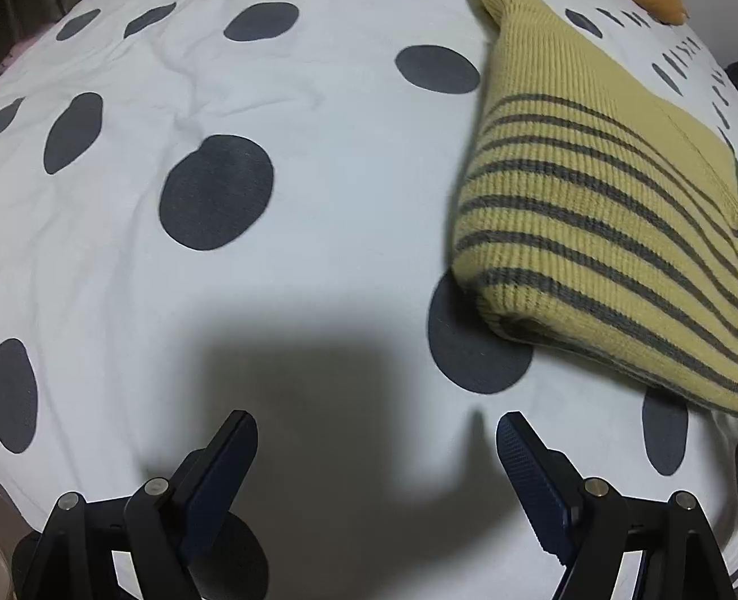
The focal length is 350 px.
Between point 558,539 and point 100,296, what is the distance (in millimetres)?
196

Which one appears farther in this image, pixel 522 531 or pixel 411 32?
pixel 411 32

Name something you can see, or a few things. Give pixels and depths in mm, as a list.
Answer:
- white bed cover (270, 109): 169 mm
- yellow sweater (605, 210): 107 mm

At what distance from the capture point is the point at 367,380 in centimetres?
13.6

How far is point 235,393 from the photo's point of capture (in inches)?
5.07

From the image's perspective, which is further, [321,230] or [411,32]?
[411,32]

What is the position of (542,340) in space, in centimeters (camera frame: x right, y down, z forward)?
(7.5, 1.7, 13.7)

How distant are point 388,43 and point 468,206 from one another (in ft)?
0.527

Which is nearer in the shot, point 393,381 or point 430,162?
point 393,381

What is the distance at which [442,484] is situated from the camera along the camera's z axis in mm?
127

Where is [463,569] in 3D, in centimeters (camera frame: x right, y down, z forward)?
(4.1, 11.8, 11.6)

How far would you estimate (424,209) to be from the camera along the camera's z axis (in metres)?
0.160

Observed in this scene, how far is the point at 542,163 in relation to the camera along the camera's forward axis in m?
0.115

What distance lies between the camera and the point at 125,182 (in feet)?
0.484

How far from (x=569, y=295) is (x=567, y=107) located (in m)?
0.092

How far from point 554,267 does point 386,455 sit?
0.094 meters

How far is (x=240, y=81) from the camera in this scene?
0.175 metres

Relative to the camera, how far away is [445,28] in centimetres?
21.8
